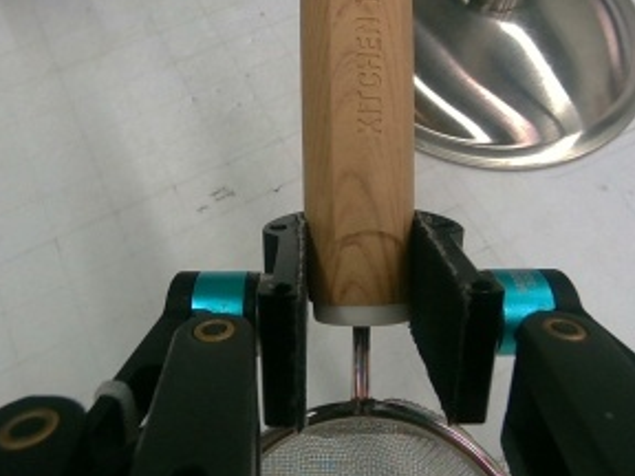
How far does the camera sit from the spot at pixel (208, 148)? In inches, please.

The camera is 7.7in from the spot at pixel (208, 148).

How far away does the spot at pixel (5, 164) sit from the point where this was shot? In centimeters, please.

About 19.0cm.

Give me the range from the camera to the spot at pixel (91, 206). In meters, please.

It's roughly 0.184m from the lens.

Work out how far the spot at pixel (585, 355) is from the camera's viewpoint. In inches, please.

Maybe 2.4in.

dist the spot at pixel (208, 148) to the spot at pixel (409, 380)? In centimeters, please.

That's roughly 11.7cm.

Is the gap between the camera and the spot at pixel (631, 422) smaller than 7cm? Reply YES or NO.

YES

